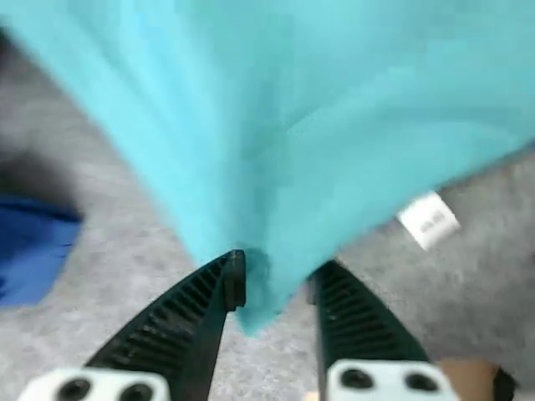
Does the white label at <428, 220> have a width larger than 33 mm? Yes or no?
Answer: No.
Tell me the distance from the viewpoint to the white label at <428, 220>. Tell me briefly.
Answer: Around 132 mm.
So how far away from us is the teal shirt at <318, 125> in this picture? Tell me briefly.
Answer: Roughly 124 mm from the viewpoint.
